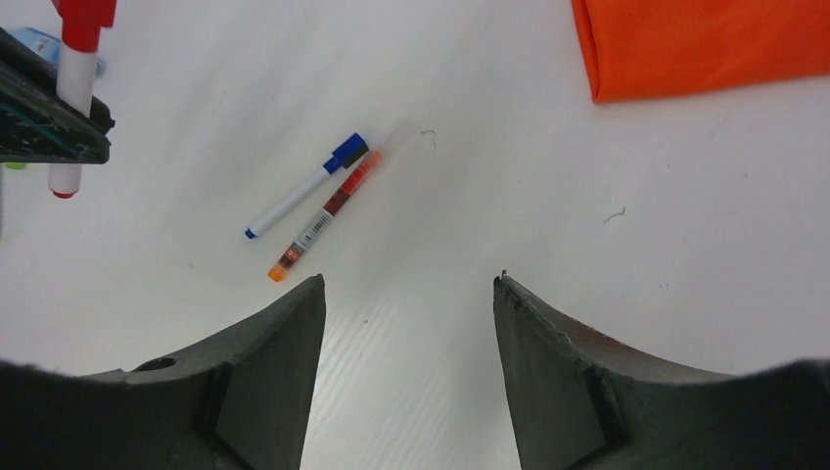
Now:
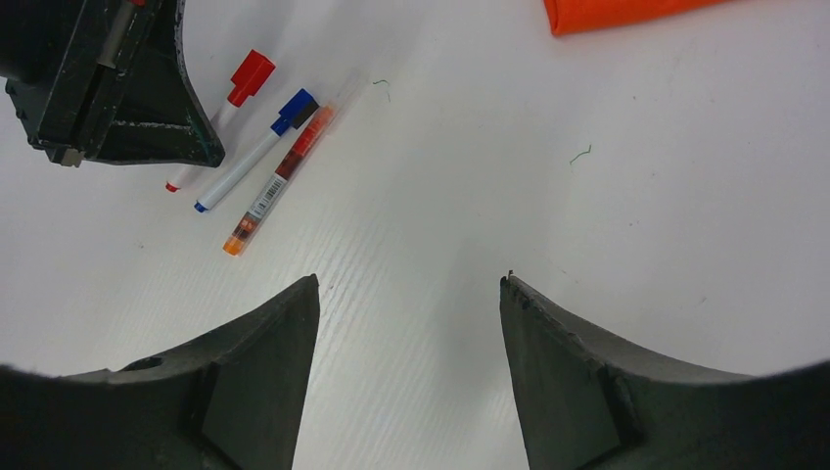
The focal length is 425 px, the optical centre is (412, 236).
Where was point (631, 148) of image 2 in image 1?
[664, 213]
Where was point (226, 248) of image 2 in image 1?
[270, 274]
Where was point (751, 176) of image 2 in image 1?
[782, 251]
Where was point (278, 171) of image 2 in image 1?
[326, 207]
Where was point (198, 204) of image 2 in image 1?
[248, 230]
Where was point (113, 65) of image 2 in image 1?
moved
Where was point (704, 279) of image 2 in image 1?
[732, 348]
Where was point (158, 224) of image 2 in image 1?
[209, 246]
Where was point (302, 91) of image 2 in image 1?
[356, 135]
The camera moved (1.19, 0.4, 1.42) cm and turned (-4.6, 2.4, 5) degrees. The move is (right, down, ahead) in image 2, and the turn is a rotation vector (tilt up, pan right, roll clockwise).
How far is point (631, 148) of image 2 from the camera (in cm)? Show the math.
Same point in image 1: (664, 213)
Lens distortion: small
Without the rotation = (664, 213) rotated by (4.6, -2.4, -5) degrees = (638, 159)
Shift in y = 159 - 148 = 11 px
Pixels from centre = 159 - 236 = -77 px
Depth = (focal length × move down - pixels from centre × move ahead) / shift = (425 × 0.4 - (-77) × 1.42) / 11 = (170 - (-109.34)) / 11 = 279.34 / 11 = 25.4 cm
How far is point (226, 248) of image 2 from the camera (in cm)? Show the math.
Same point in image 1: (270, 274)
Lens distortion: small
Without the rotation = (270, 274) rotated by (4.6, -2.4, -5) degrees = (253, 253)
Shift in x = 253 - 226 = 27 px
Pixels from centre = 253 - 412 = -159 px
Depth = (focal length × move right - pixels from centre × move ahead) / shift = (425 × 1.19 - (-159) × 1.42) / 27 = (505.75 - (-225.78)) / 27 = 731.53 / 27 = 27.1 cm
